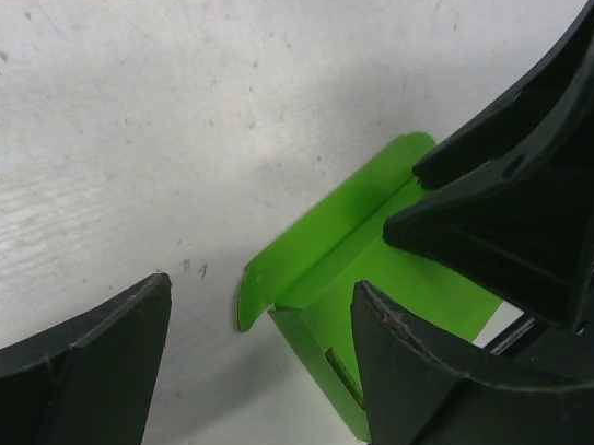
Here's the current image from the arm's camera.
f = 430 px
Q1. farther from camera: the surface at (216, 271) or the surface at (19, 282)?
A1. the surface at (216, 271)

Q2. quick q: the surface at (563, 232) under 30 cm from the cam? (Y/N)
A2. Y

Q3. Compute the depth of the surface at (22, 429) in camera coordinates.
A3. 6 cm

Q4. need distance the surface at (53, 22) to the surface at (22, 429)
A4. 16 cm

